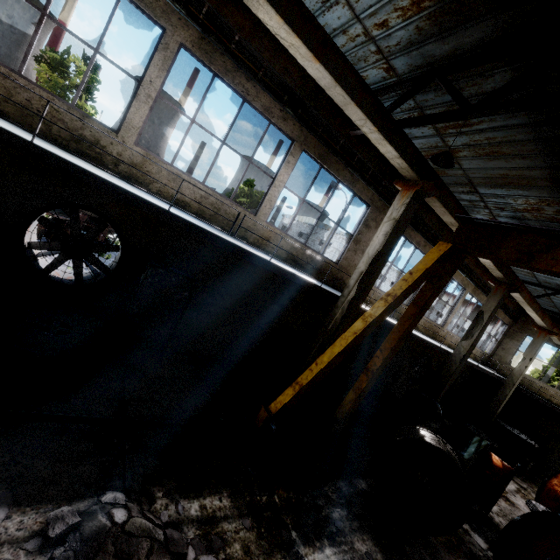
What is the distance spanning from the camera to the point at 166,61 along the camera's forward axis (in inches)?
259

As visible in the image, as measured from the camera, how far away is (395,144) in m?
6.64

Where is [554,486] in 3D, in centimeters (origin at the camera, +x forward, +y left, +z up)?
(1116, -1094, -825)

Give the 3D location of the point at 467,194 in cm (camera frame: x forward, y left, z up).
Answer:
(1045, -701, 318)

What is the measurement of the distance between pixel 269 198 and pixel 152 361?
5941 mm

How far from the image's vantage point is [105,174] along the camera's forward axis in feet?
19.2

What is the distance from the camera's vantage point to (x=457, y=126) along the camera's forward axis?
752cm

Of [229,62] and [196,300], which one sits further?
[196,300]

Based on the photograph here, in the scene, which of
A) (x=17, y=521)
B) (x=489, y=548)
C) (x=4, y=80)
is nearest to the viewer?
(x=17, y=521)

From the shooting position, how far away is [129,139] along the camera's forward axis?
6766 mm

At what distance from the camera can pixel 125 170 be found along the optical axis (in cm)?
693

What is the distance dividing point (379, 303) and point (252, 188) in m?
20.8

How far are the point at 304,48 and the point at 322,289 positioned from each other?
5313 millimetres

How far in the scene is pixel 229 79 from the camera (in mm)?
7301

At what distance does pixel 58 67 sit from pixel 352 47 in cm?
1959

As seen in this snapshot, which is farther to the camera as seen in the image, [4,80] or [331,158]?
[331,158]

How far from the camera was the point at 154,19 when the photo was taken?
6.30m

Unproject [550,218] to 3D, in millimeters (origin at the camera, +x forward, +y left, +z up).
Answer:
(9297, -8992, 2048)

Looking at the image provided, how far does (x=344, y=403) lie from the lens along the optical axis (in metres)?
8.52

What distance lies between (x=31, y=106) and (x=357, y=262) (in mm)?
10591

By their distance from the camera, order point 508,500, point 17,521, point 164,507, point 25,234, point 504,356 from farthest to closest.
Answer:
point 504,356
point 508,500
point 25,234
point 164,507
point 17,521

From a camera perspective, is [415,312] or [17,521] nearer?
[17,521]

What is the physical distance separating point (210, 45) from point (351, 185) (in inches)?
233
